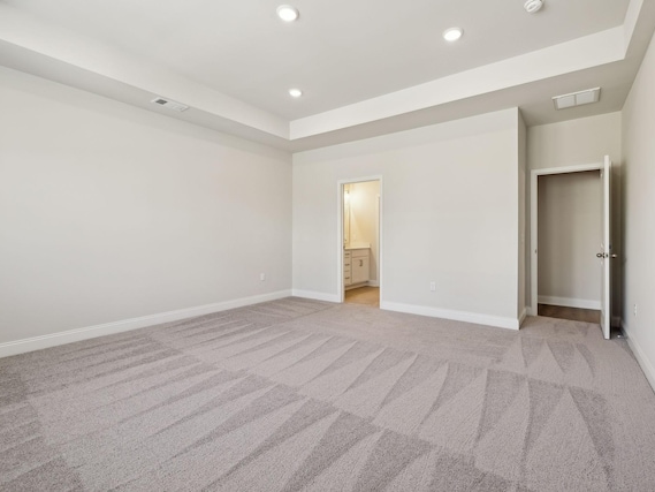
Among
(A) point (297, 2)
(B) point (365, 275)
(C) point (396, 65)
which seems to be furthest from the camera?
(B) point (365, 275)

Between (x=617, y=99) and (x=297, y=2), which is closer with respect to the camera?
(x=297, y=2)

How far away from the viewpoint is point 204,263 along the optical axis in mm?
4678

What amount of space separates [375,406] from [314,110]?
156 inches

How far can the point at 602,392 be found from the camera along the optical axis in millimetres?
2243

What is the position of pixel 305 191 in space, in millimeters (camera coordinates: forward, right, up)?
(5908, -390, 986)

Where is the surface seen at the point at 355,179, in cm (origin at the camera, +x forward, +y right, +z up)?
(526, 46, 109)

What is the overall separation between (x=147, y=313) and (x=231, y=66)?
3.07m

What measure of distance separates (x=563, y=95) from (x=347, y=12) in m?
2.56

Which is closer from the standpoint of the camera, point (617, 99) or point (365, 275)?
point (617, 99)

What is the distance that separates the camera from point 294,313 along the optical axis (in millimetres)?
4672

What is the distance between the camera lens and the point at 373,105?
13.9 ft

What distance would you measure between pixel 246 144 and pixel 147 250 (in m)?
2.22

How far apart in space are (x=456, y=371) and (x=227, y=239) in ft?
12.0

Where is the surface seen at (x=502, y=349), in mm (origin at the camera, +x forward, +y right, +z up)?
(3144, 1736, -1025)

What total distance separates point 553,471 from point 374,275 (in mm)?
6072

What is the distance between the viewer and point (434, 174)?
443cm

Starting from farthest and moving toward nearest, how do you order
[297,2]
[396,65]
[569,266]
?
[569,266]
[396,65]
[297,2]

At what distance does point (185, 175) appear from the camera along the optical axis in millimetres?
4425

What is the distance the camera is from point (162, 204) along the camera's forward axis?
4201 millimetres

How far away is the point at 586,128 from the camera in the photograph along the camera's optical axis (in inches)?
161

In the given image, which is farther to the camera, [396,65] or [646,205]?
[396,65]

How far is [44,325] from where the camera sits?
332cm
